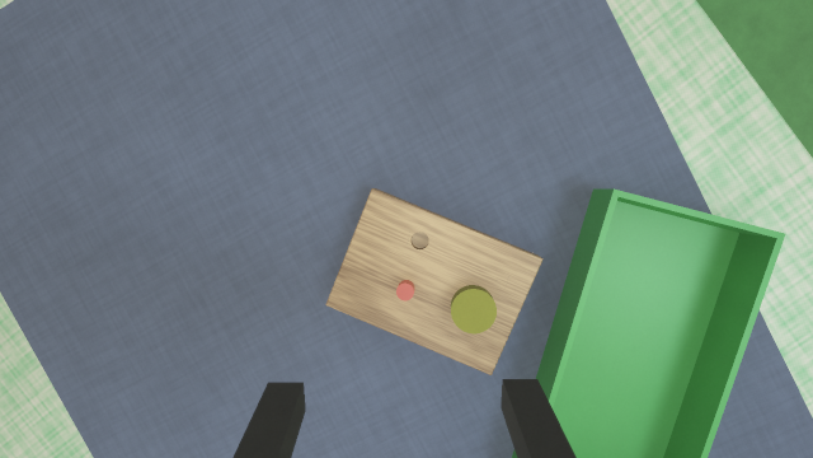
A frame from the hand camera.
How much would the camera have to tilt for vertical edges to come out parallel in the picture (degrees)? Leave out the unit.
84

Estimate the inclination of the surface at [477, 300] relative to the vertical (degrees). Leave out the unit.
90

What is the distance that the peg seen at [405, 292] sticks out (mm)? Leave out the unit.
8

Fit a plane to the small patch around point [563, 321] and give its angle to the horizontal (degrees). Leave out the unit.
90

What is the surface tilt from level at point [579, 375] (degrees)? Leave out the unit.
0

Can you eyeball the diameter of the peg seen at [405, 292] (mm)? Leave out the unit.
8

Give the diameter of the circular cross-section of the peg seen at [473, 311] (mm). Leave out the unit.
21

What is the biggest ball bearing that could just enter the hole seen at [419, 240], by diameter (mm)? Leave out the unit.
8

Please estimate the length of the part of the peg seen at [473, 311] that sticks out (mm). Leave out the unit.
9

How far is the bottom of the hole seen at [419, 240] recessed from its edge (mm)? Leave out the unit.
6

